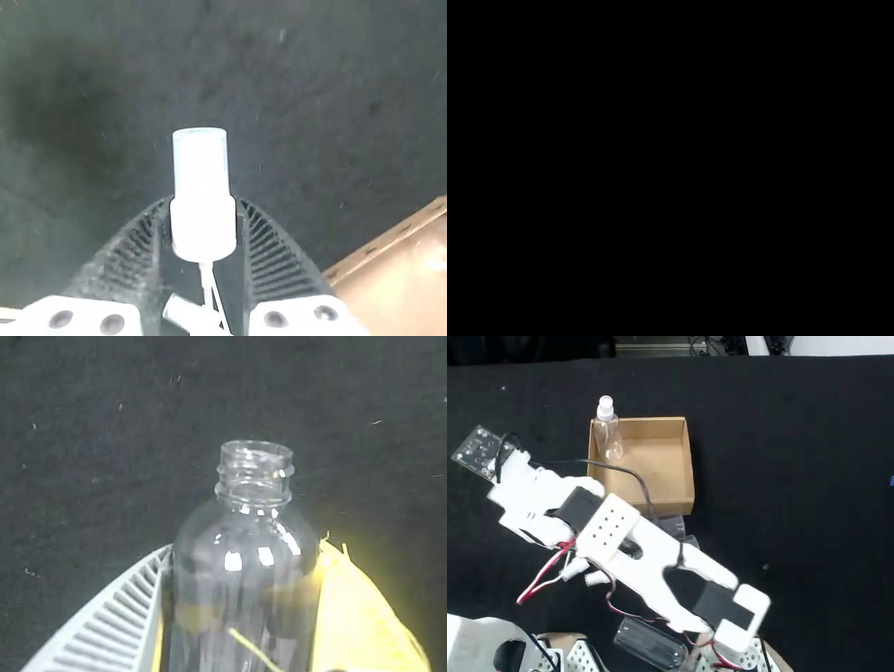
**Question:** Find out if the surface at (x=270, y=473) is farther than 200 millimetres from the camera
**Answer:** No.

**Question:** which one is more distant the surface at (x=326, y=531) or the surface at (x=225, y=661)
**Answer:** surface at (x=326, y=531)

**Question:** Not the pixel distance, the real one: how far is the surface at (x=225, y=661) from the surface at (x=299, y=422) (mm)?
**Answer:** 133

**Question:** Give me the range from the camera to the surface at (x=53, y=461). (in mm)
**Answer:** 207

